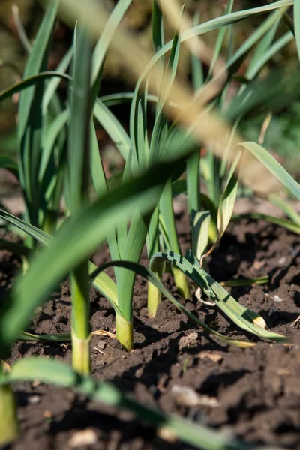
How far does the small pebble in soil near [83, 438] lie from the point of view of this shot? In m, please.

0.73 m

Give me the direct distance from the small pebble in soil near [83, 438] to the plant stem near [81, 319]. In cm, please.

13 cm

